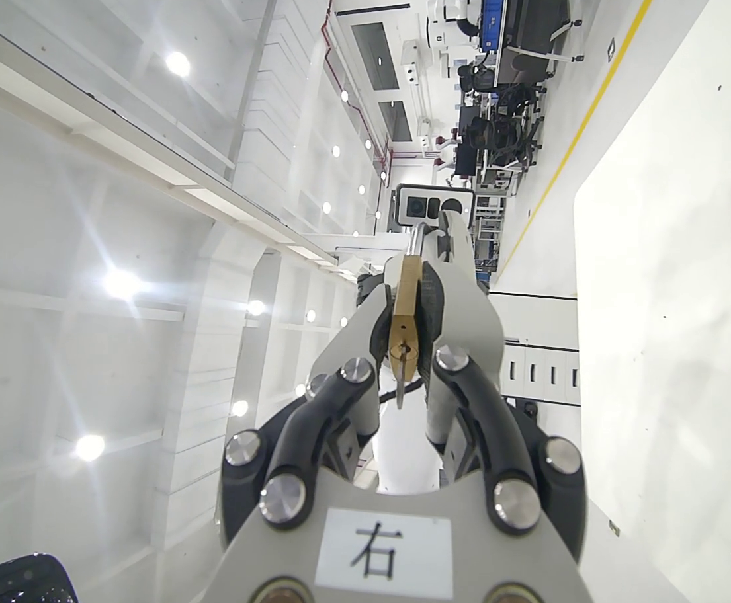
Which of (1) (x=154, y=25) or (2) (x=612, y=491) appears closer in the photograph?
(2) (x=612, y=491)

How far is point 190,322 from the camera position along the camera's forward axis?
3959 mm

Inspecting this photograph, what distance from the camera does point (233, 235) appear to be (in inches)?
164.22

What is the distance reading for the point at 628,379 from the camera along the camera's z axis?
1.299 ft

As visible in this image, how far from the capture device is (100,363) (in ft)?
10.61

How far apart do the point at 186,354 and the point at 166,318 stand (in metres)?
0.50

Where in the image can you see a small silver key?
[399, 393]

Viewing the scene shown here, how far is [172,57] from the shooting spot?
131.25 inches

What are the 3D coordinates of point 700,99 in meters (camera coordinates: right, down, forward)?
(0.343, -0.207, 0.260)

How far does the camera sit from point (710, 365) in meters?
0.25

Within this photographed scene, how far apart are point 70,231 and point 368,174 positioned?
5942mm

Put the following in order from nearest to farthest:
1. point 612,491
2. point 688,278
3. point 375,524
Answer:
point 375,524, point 688,278, point 612,491

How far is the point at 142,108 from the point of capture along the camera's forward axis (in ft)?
10.28

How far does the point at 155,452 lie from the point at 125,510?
69.4 cm

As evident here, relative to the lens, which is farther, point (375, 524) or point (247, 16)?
point (247, 16)

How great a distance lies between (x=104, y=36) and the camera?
2714mm

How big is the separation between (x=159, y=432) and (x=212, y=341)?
124.7 centimetres

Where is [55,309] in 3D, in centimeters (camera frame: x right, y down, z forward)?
(-273.6, 7.3, 277.3)
